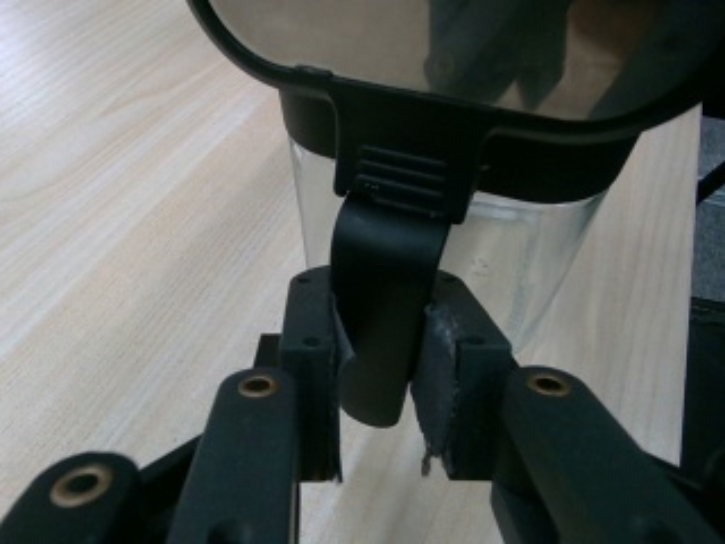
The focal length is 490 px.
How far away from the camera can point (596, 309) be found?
6.47 inches

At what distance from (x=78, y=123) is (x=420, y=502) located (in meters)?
0.227

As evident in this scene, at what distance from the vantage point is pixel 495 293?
0.332ft

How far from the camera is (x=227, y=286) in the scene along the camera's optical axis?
168mm

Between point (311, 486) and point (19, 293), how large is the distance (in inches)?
4.86

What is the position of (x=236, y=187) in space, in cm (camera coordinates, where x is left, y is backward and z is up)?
(5.2, -20.1, 3.5)

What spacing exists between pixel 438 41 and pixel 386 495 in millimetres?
108

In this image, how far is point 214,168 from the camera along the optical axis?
20.9cm

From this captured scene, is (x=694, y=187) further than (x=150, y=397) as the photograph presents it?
Yes

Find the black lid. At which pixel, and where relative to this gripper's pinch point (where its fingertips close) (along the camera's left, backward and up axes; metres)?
(442,69), offset (-0.008, 0.048, 0.034)

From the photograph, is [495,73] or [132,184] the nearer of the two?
[495,73]

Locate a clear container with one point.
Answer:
[504, 255]

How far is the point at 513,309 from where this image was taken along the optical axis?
0.107 metres

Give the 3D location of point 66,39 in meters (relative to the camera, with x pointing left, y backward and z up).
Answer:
(0.181, -0.288, 0.142)

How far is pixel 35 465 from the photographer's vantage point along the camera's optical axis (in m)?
0.128

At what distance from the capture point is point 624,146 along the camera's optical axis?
7.7 cm

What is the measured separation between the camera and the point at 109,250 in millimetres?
178

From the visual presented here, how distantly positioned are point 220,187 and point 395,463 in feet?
0.426

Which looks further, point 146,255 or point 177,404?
point 146,255
